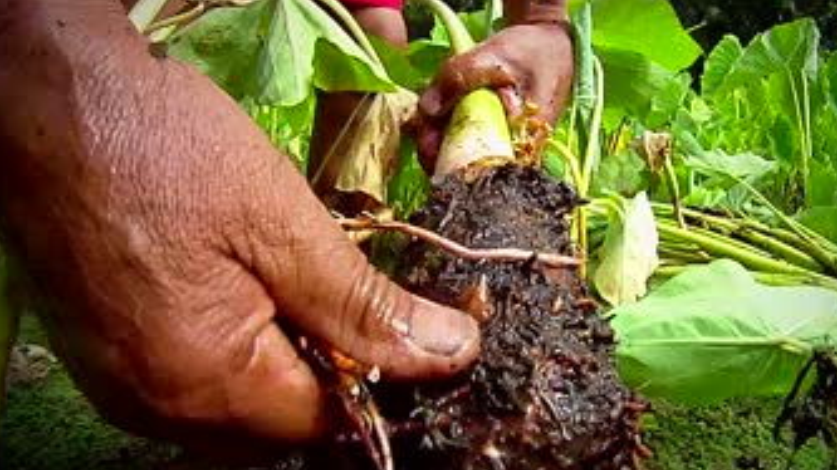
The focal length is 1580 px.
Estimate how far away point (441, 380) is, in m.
0.917
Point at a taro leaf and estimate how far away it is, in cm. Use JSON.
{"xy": [720, 335], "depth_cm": 104.7}
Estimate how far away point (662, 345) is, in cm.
104.2
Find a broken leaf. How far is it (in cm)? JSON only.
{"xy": [373, 144], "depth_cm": 124.9}
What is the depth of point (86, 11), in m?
0.877
